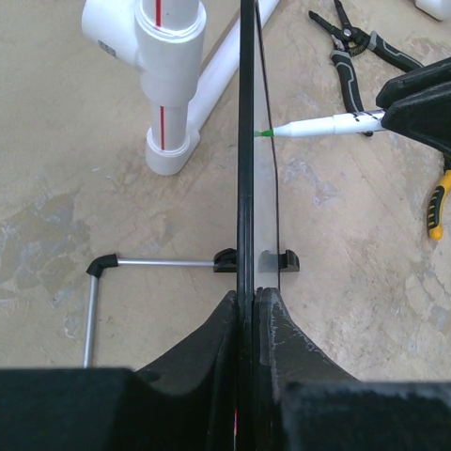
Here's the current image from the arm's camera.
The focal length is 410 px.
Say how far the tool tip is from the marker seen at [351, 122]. 9.5cm
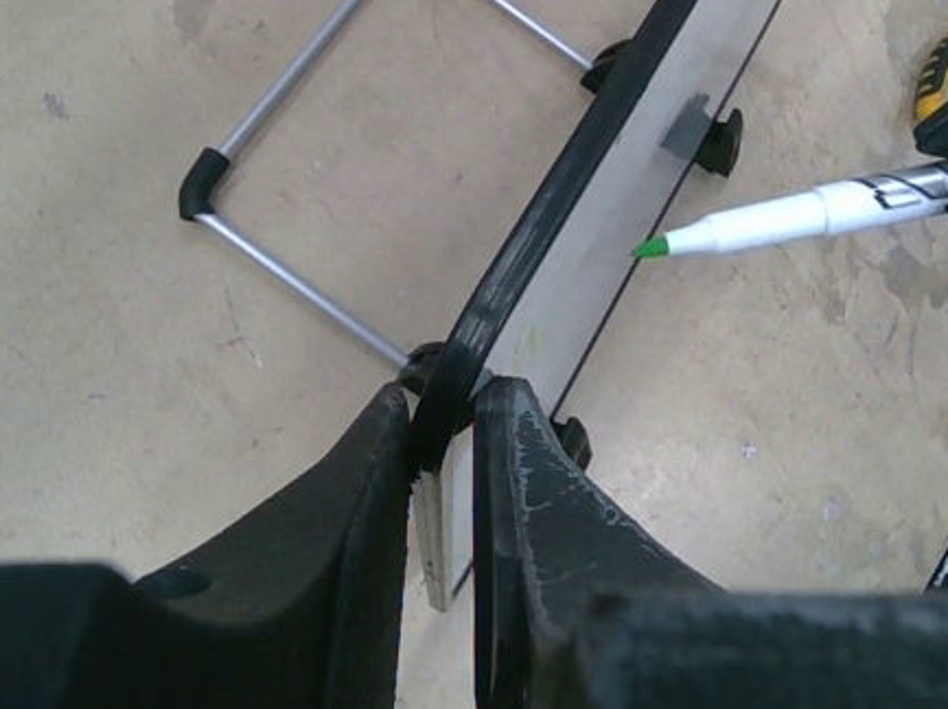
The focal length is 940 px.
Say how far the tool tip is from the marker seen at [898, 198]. 8.8cm
